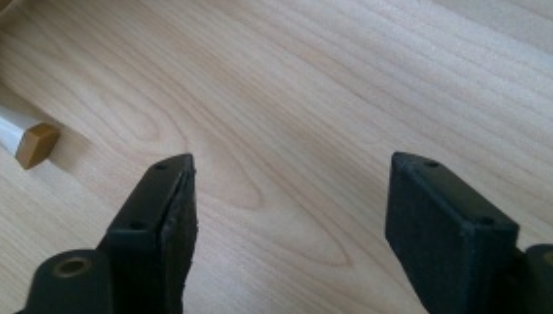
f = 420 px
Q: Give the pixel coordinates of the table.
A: 433,38
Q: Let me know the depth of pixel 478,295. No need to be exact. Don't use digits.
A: Seventy-three millimetres.
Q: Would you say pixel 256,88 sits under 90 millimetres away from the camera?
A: No.
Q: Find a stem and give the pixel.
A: No stem in view.
